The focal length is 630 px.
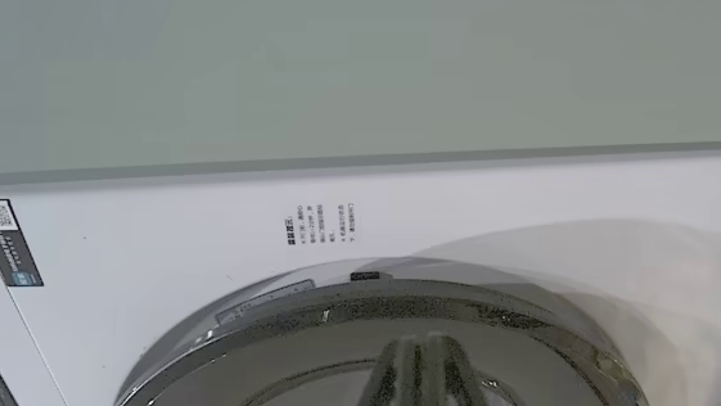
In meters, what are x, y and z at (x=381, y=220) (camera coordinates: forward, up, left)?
(0.411, -0.012, -0.014)

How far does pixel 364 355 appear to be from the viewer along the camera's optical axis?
1.463 feet

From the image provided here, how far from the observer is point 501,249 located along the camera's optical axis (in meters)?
0.427

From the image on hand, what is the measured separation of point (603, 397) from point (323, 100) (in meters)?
0.306

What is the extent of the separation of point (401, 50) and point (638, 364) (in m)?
0.328

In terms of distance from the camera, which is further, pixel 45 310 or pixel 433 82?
pixel 45 310

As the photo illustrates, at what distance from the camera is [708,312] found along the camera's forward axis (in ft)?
1.536

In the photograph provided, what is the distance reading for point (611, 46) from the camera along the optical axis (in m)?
0.362

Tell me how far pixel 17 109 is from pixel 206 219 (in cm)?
11.5

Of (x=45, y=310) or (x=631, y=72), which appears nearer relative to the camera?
(x=631, y=72)

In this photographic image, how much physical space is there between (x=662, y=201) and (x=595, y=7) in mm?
146

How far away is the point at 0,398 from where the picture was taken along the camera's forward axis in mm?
478

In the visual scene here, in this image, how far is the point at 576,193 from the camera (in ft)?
1.338

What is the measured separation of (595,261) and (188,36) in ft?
0.985

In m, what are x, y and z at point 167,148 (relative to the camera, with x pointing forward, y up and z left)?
(0.381, 0.030, 0.110)

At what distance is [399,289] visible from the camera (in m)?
0.400

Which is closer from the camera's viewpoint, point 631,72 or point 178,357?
point 631,72

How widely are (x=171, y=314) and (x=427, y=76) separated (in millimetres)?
237

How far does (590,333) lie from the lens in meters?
0.438

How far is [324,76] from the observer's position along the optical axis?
14.33 inches

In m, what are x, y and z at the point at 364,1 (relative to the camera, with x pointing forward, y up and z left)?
(0.346, 0.104, -0.003)
